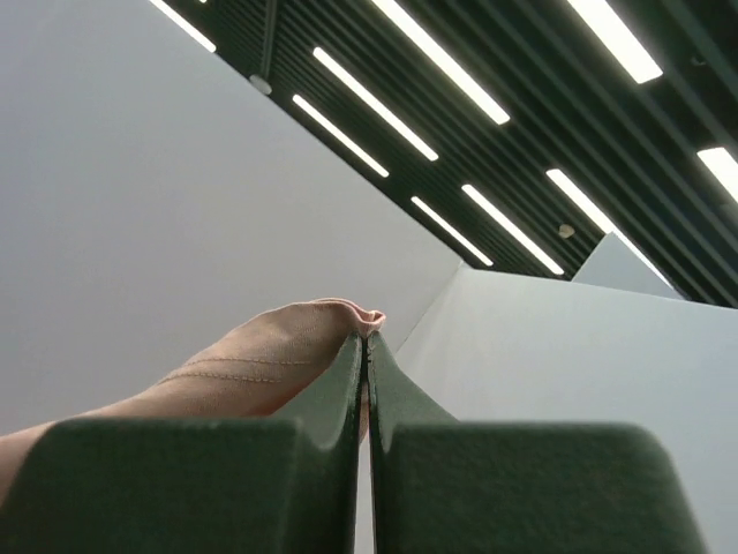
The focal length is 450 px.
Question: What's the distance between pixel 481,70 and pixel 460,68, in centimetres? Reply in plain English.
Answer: Measured point to point, pixel 481,70 and pixel 460,68 are 12.7 centimetres apart.

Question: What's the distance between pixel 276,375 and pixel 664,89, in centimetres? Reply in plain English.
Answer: Measured point to point, pixel 276,375 and pixel 664,89 are 228.5 centimetres apart.

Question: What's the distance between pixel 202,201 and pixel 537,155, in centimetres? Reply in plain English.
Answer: Measured point to point, pixel 202,201 and pixel 537,155 are 235.3 centimetres apart.

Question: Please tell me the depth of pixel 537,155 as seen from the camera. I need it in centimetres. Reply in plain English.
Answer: The estimated depth of pixel 537,155 from the camera is 266.6 centimetres.

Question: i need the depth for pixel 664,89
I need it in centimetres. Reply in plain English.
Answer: The camera sees pixel 664,89 at a depth of 186.1 centimetres.

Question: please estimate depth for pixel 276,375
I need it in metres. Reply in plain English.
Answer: From the lens, pixel 276,375 is about 0.142 metres away.

